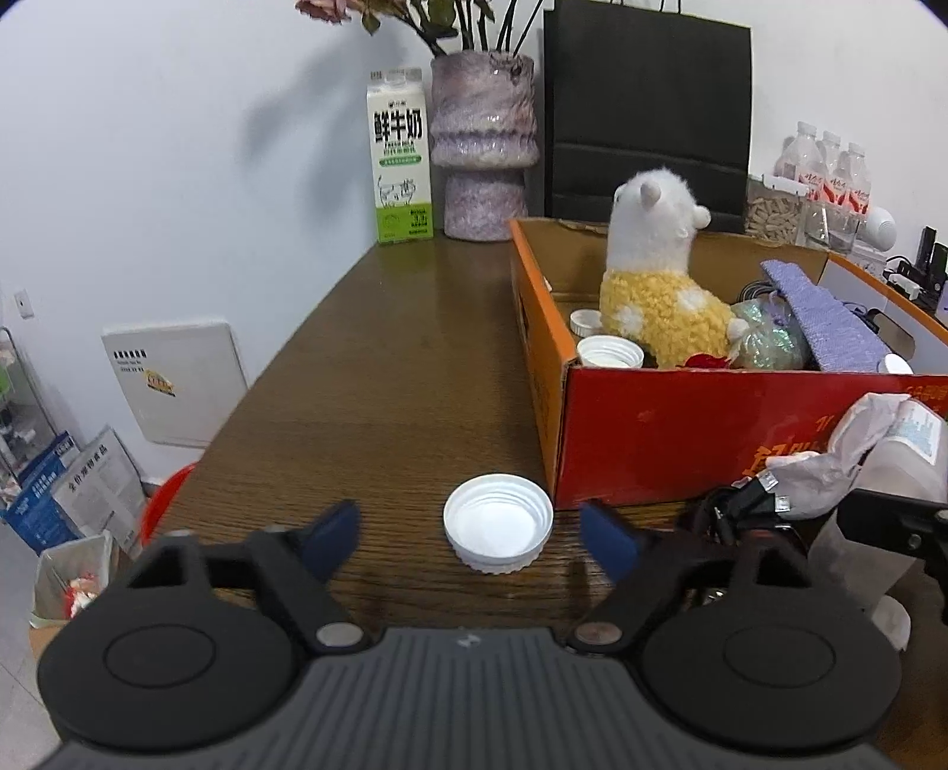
Toward the box near [623, 437], the plush toy must move in the image in this vertical direction: down.
the milk carton near [396, 95] is the destination; in depth from the camera, the plush toy goes farther
Carrying the white cap near [498, 517] to the plush toy means a horizontal move to the right in the frame.
In this shot, the vertical image direction of the plush toy with respect to the milk carton near [396, 95] is down.
